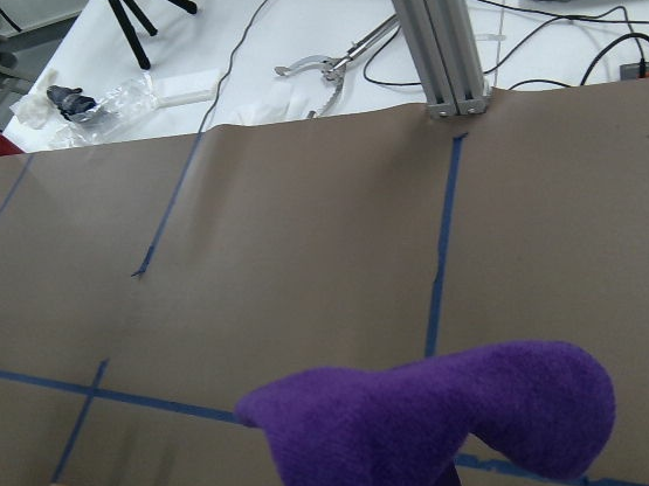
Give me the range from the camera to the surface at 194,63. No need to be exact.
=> Approx. 1138mm
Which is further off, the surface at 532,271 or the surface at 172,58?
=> The surface at 172,58
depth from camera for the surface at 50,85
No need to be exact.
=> Approx. 1344mm
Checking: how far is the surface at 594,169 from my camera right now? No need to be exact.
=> Approx. 530mm
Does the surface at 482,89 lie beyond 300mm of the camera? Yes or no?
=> Yes
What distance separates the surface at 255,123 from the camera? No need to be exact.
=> Approx. 952mm
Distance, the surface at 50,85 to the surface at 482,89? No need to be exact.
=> Approx. 1165mm
